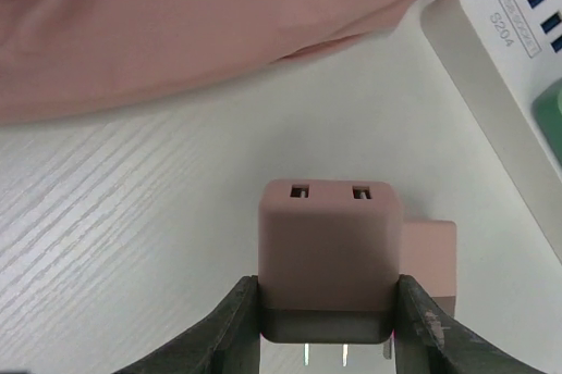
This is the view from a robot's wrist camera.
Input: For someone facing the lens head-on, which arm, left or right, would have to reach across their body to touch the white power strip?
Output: Right
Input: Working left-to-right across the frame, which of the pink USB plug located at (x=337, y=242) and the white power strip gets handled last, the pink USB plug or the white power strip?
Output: The white power strip
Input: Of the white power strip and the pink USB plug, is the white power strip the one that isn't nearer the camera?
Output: Yes
